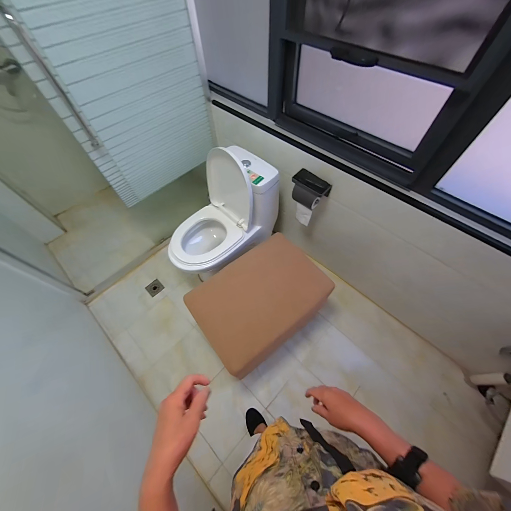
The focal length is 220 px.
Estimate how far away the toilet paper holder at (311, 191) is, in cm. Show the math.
Opposite edges: (293, 176), (327, 196)
Actual span ≈ 19.7 cm
Span in the image = √((327 - 293)² + (196 - 176)²) = 39 px
Depth = focal length × actual span / span in the image = 220 × 19.7 / 39 = 111.1 cm
